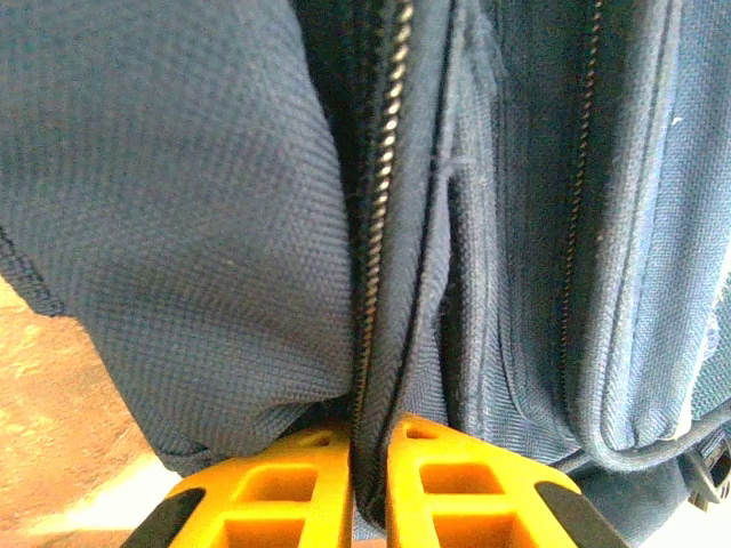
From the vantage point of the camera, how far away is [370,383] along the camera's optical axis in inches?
2.70

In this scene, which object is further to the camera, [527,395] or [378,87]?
[527,395]

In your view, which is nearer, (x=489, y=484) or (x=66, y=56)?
(x=66, y=56)

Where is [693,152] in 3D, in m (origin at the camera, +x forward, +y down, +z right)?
(0.082, -0.022, 0.062)

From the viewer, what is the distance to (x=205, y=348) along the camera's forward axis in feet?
0.204

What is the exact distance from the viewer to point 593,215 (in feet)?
0.262

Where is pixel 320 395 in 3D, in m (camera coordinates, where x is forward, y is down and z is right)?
(0.070, 0.019, -0.006)

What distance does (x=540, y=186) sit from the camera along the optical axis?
0.275ft

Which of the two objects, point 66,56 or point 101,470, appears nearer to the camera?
point 66,56

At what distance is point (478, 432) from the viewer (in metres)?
0.099

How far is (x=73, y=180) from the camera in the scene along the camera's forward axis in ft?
0.167

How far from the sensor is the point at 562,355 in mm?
97

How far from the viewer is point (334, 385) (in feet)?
0.228

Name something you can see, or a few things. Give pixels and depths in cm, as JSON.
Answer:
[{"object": "zipper", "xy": [383, 171], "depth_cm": 5.9}]

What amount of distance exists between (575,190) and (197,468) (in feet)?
0.268

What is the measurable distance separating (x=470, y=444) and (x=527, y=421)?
4.1 centimetres

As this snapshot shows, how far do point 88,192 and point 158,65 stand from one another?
0.68 inches

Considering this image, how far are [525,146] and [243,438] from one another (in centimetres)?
7.0
